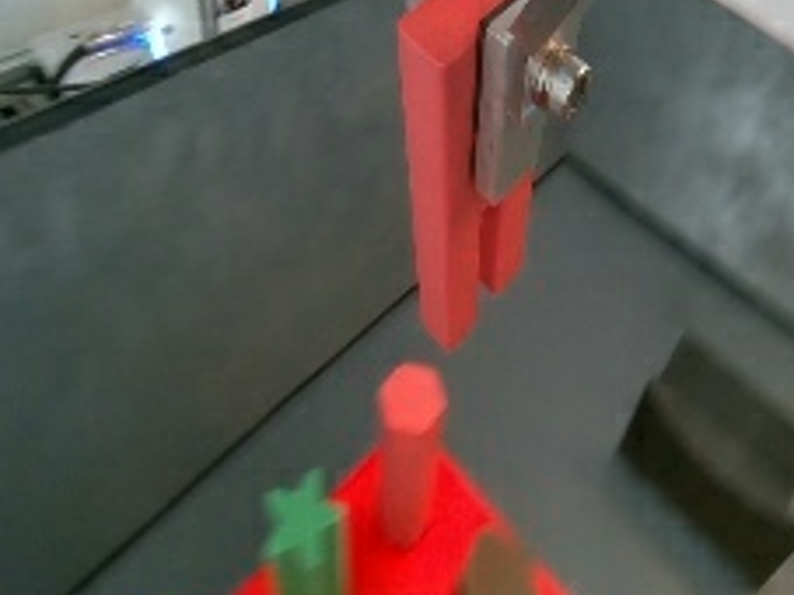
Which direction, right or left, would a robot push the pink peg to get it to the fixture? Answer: right
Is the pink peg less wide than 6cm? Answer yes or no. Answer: yes
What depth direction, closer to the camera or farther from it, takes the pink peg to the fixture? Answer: farther
